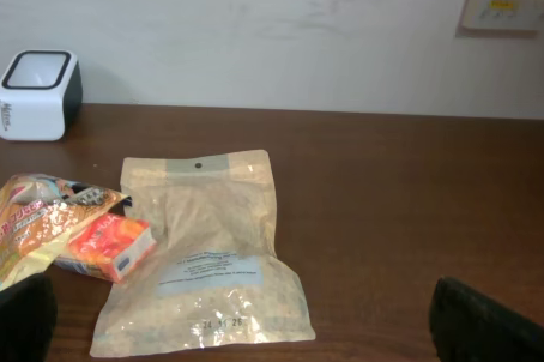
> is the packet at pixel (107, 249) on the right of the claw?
No.
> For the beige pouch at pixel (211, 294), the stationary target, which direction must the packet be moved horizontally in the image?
right
